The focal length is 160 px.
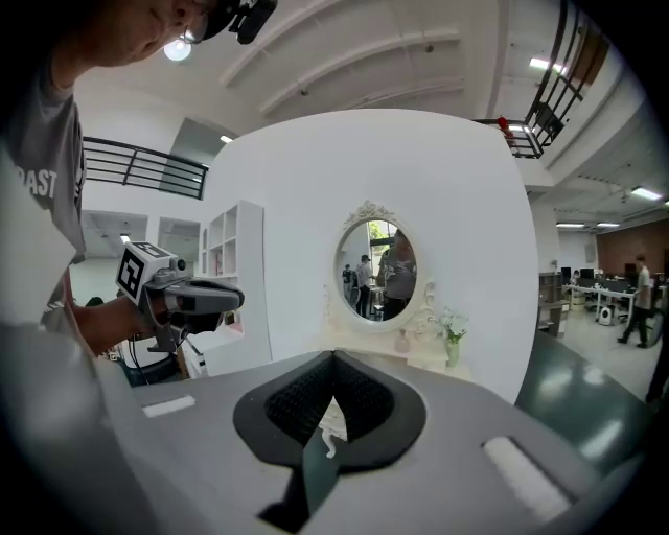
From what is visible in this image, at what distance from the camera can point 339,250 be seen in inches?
38.08

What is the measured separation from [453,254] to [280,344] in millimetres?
1400

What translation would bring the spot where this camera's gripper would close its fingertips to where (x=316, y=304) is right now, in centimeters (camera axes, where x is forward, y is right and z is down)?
(95.1, -12.3, 18.9)

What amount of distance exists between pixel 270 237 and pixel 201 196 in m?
2.886

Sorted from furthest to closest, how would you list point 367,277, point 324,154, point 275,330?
point 275,330 → point 324,154 → point 367,277

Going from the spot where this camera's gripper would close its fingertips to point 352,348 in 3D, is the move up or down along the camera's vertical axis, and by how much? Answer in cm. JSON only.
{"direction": "down", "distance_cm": 36.9}

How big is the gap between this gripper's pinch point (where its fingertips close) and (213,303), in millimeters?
154

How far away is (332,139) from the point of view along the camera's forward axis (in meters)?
1.030

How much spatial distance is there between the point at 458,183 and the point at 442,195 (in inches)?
4.75

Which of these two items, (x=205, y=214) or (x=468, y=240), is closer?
(x=468, y=240)

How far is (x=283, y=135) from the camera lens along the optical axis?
1.340 metres

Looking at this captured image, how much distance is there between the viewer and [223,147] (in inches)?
90.76

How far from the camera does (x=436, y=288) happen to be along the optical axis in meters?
0.694

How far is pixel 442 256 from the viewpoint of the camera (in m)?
0.687

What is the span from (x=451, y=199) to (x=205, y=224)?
3.354 metres

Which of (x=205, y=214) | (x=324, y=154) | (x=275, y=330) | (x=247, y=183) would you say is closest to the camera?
(x=324, y=154)

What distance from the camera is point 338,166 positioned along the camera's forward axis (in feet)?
3.249

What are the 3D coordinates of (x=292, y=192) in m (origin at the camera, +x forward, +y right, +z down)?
(1.205, -0.356, -0.630)

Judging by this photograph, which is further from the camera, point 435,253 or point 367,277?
point 367,277

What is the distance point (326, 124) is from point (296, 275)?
130.8 cm

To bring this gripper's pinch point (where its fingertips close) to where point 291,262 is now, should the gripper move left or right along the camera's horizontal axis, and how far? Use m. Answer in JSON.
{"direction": "left", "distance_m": 0.333}

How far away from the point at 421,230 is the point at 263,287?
1.322m

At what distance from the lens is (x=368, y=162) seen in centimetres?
88.2

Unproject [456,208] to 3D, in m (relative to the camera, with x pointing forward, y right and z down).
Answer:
(0.656, 0.611, -0.307)

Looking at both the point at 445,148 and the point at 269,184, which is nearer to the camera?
the point at 445,148

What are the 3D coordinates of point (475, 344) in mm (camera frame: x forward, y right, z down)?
(582, 687, 370)

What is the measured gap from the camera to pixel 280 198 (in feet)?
4.193
